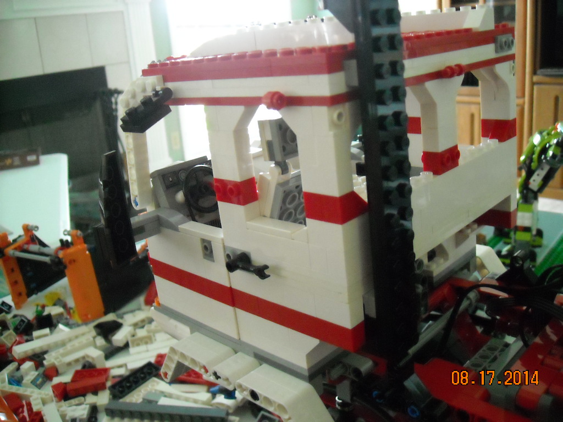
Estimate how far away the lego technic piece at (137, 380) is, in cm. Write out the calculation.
Endpoints: (110, 395), (157, 365)
Physical size ~ 5.3 cm
Size in the image = sqrt((157 - 110)**2 + (395 - 365)**2) = 56 px
Focal length ~ 570 px
Depth = focal length * physical size / size in the image = 570 * 5.3 / 56 = 53.9 cm
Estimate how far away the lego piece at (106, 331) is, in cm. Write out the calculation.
Endpoints: (121, 322), (104, 340)
Physical size ~ 2.5 cm
Size in the image = sqrt((121 - 104)**2 + (340 - 322)**2) = 25 px
Depth = focal length * physical size / size in the image = 570 * 2.5 / 25 = 57.0 cm
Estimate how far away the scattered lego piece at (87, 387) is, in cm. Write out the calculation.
Endpoints: (66, 391), (107, 381)
Physical size ~ 3.7 cm
Size in the image = sqrt((107 - 66)**2 + (391 - 381)**2) = 42 px
Depth = focal length * physical size / size in the image = 570 * 3.7 / 42 = 50.2 cm
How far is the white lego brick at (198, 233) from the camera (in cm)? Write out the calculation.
Endpoints: (178, 226), (223, 236)
Physical size ~ 2.0 cm
Size in the image = sqrt((223 - 178)**2 + (236 - 226)**2) = 46 px
Depth = focal length * physical size / size in the image = 570 * 2.0 / 46 = 24.8 cm
